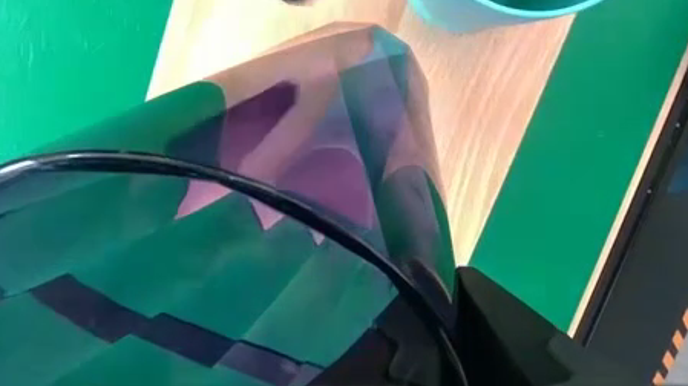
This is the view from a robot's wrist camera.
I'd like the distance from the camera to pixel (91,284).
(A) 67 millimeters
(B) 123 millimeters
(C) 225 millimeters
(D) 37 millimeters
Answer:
(B)
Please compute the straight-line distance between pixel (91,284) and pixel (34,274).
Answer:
12 millimeters
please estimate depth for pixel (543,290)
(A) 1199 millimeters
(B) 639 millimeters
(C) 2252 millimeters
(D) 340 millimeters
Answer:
(D)
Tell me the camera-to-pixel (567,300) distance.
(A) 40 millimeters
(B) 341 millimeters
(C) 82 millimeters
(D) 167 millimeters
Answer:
(B)
